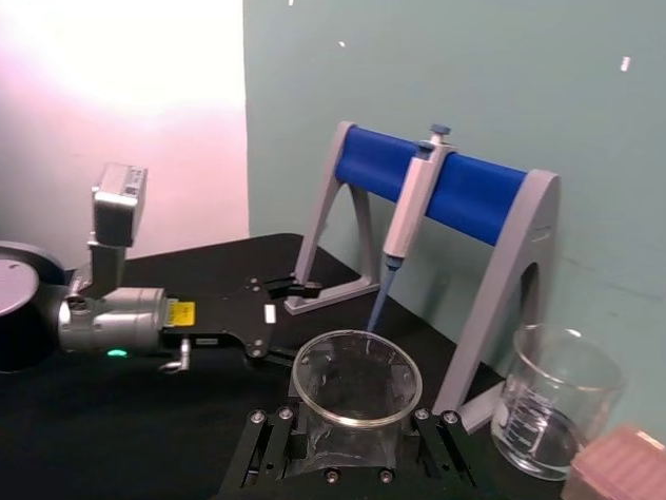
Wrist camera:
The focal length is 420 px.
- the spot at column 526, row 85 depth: 0.427m
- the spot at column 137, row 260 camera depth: 0.721m
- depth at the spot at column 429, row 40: 0.519m
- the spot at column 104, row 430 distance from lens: 0.400m
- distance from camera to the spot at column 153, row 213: 1.012m
